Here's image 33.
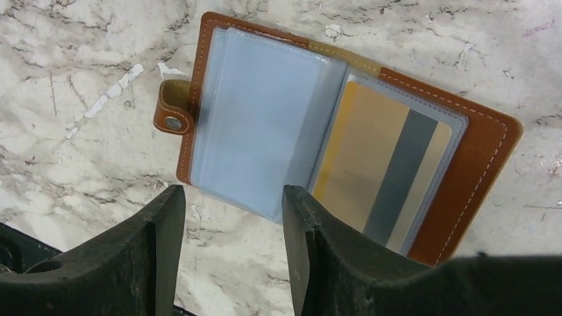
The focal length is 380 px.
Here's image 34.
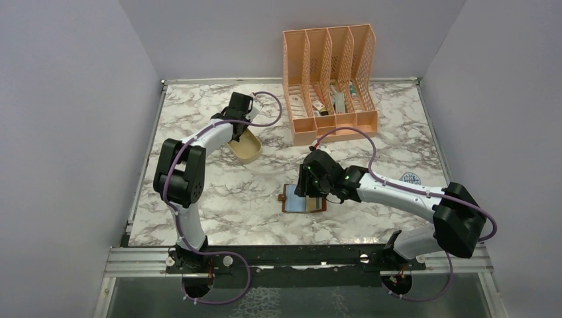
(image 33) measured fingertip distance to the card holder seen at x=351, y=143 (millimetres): 60
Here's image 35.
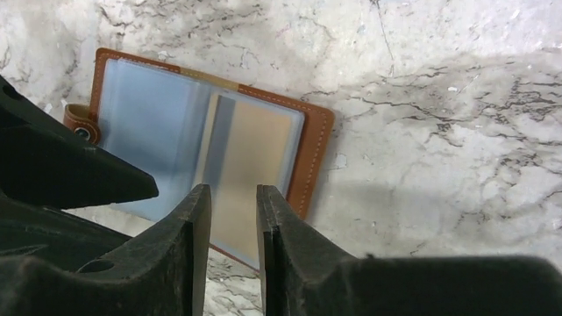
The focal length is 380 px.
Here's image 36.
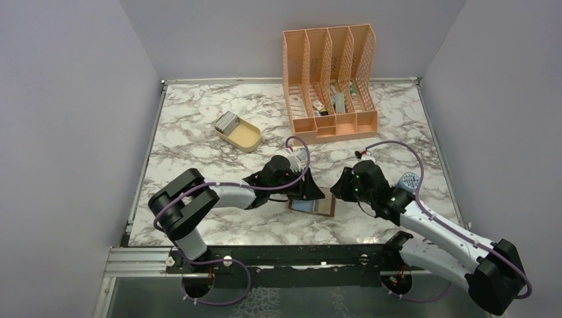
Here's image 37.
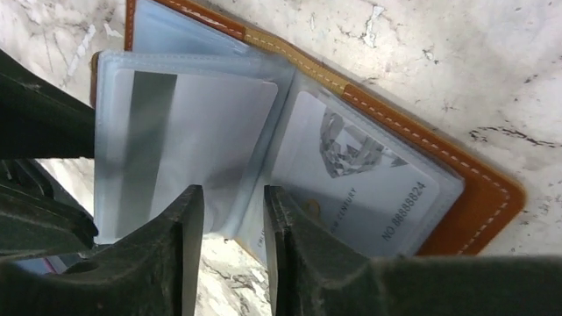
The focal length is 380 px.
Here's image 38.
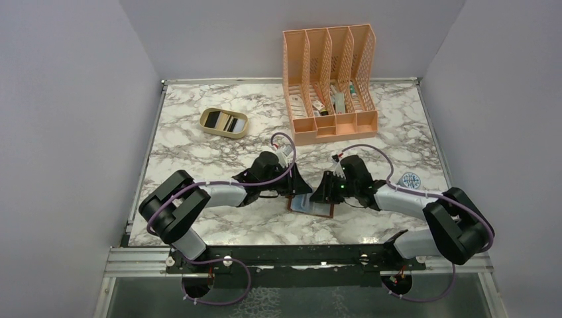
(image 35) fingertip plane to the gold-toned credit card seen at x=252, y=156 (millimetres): 51
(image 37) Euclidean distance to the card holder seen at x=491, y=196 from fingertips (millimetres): 86
